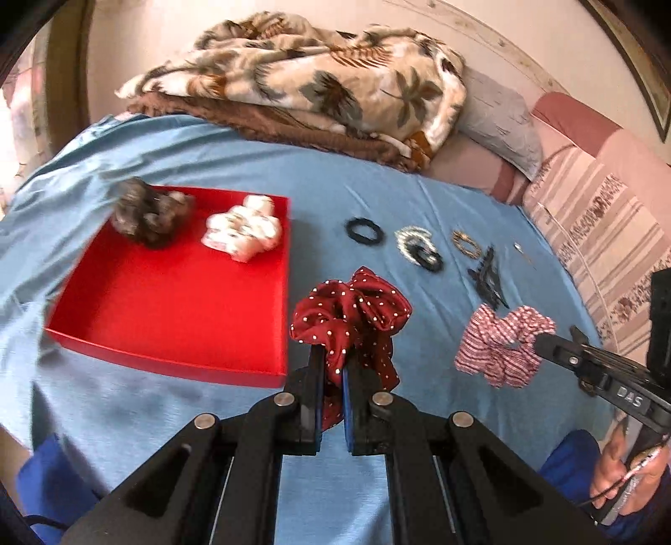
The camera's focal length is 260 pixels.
1. What depth would a depth sensor at the camera report for the spot at pixel x=263, y=475 (inches)? Round it. Tell me briefly.
Around 2in.
2. Estimate depth: the spot at pixel x=282, y=418. Answer in inches. Round it. Tell me briefly.
About 3in from the camera.
3. Calculate the distance from the spot at pixel x=282, y=418 to the spot at pixel x=263, y=475. Answer in inches. Round it. Tell me briefly.
Looks like 1in.
4. Which sits in front relative to the camera, the spot at pixel x=199, y=353 or the spot at pixel x=459, y=268? Answer in a sentence.
Pretty sure it's the spot at pixel x=199, y=353.
5. Guess how far the spot at pixel x=209, y=121 is from the lens. Answer in inches. Round it. Tell me briefly.
Looks like 18in.
6. What's the camera's distance to the spot at pixel x=328, y=260 (inches)? Round it. Tell me briefly.
Close to 13in.
7. Please compute the straight-line distance between the spot at pixel x=209, y=121 and the spot at pixel x=199, y=353. Answer in inches. Round it. Tell me briefly.
Approximately 21in.
8. Camera-to-spot at pixel x=231, y=283 range (inches)? Round it. Answer in a sentence.
That's 10in.
